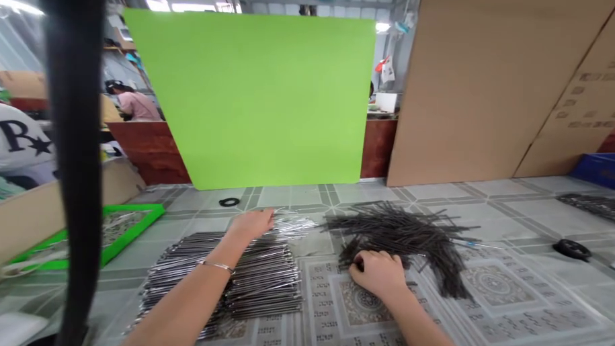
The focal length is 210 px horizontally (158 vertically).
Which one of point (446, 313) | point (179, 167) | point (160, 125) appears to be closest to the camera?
point (446, 313)

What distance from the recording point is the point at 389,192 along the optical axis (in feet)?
2.449

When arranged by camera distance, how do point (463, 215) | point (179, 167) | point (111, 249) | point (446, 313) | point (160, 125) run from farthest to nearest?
1. point (179, 167)
2. point (160, 125)
3. point (463, 215)
4. point (111, 249)
5. point (446, 313)

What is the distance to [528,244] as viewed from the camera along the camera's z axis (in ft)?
1.477

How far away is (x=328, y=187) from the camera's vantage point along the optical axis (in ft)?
2.643

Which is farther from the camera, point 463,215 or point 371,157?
point 371,157

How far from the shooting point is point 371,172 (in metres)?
0.842

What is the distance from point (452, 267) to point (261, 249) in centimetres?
41.4

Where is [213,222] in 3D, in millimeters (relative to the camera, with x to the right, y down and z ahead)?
(-260, 185, 591)

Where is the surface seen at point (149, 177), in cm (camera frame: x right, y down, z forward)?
(-58.4, 3.0, 84.7)

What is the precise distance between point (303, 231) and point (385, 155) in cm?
52.5

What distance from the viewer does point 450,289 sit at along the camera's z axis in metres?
0.328

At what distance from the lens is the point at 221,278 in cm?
28.7

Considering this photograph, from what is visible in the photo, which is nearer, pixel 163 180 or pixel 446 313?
pixel 446 313

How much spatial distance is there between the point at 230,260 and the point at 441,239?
0.472 metres

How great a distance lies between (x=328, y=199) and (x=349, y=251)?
0.963 feet

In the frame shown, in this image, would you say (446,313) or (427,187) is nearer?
(446,313)

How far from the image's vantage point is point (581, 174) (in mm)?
891

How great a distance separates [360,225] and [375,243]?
83 mm

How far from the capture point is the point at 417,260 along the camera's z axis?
0.402 meters

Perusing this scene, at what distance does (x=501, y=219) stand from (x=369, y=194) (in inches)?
15.93

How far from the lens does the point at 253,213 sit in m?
0.449

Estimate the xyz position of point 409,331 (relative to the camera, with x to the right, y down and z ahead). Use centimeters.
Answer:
(14.0, 28.6, 23.5)
